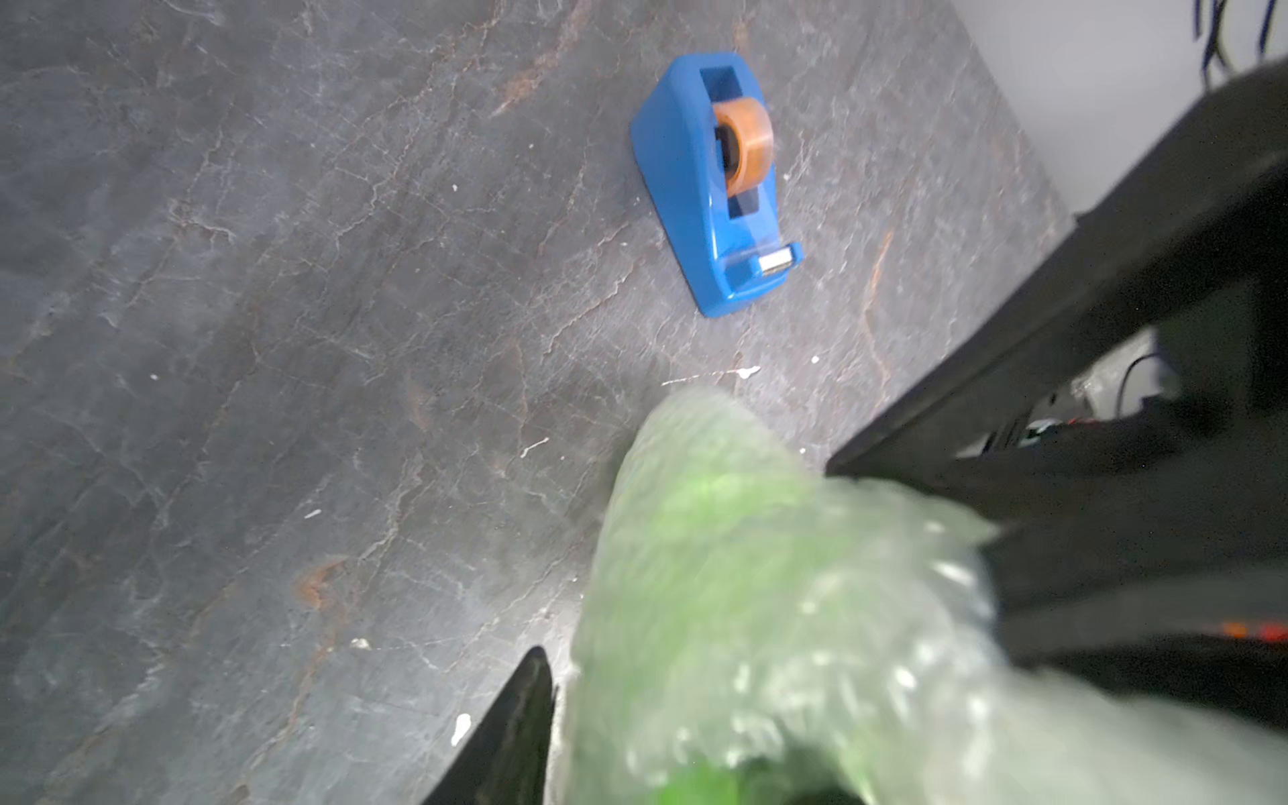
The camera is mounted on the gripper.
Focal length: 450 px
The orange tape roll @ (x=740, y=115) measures 2.4 centimetres across.
